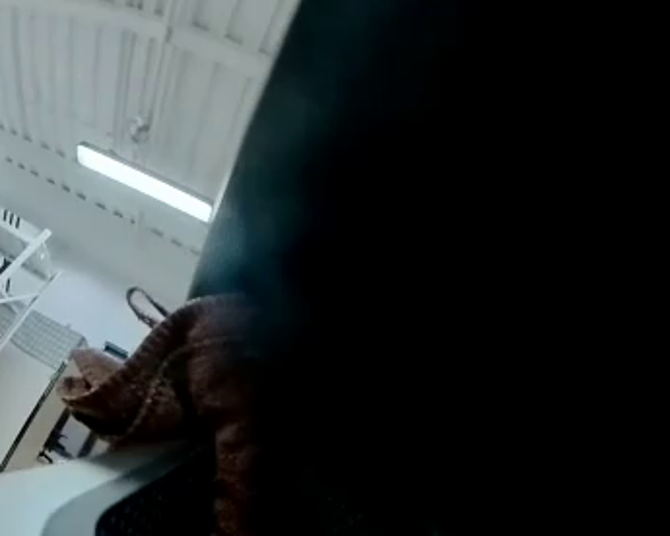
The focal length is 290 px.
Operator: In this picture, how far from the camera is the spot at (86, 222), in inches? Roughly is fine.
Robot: Depth: 89 inches.
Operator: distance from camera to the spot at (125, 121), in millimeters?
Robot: Approximately 1744 millimeters.
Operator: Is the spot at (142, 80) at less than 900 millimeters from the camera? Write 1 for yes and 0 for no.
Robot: 0
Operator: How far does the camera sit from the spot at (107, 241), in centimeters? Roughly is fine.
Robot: I'd estimate 233 centimeters.
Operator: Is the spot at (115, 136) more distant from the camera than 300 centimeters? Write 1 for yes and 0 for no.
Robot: 0
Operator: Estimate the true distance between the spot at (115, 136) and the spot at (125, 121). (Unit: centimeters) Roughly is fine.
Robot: approx 20 centimeters
